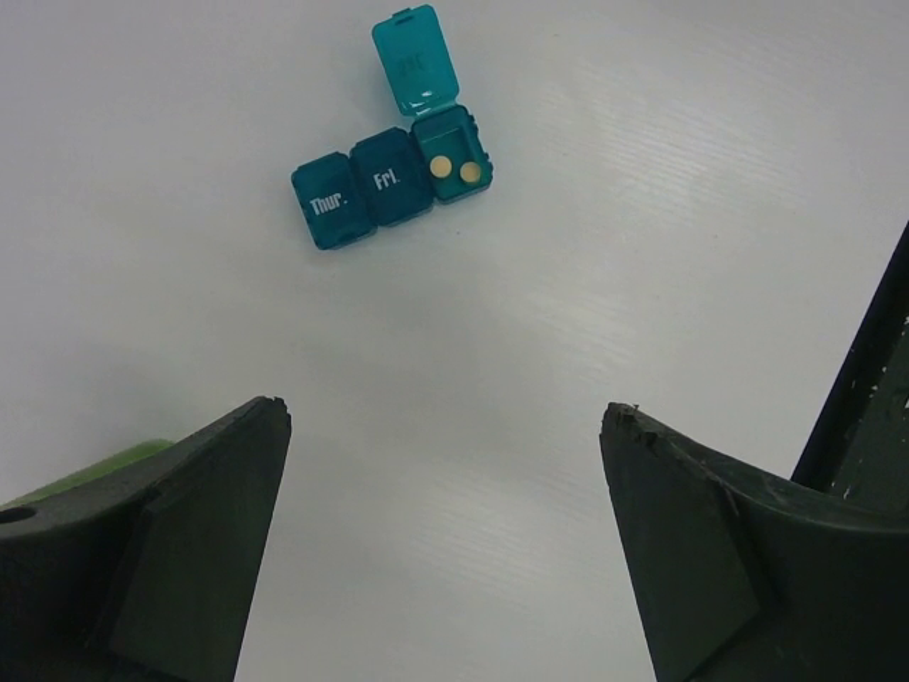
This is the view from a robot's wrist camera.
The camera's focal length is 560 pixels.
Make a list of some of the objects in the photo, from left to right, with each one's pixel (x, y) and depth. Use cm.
green object: [333, 203], 25.1 cm
green object: [394, 181], 25.0 cm
teal pill organizer: [411, 47], 23.4 cm
green object: [411, 46], 23.4 cm
yellow round pill: [441, 166], 25.0 cm
green object: [452, 134], 24.9 cm
yellow round pill: [470, 172], 25.0 cm

